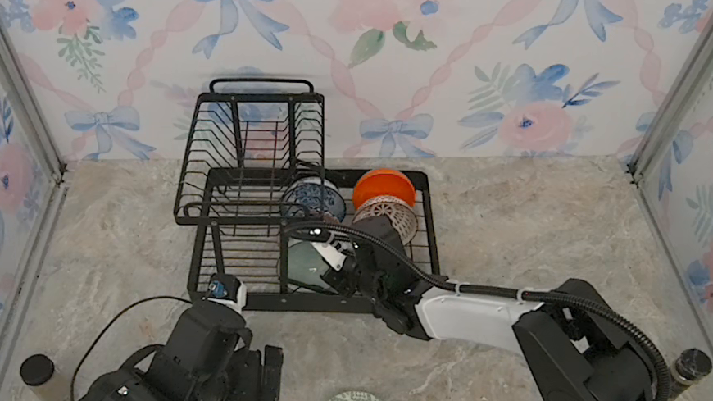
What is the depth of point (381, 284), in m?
0.794
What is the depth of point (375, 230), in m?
0.795
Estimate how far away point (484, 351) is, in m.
0.977
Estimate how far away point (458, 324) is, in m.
0.698
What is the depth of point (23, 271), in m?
1.126
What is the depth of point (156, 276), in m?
1.069
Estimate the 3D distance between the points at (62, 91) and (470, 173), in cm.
79.8
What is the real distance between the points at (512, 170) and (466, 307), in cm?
64.0
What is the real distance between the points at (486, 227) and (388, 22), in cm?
41.4
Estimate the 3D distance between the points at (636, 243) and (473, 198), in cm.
30.1
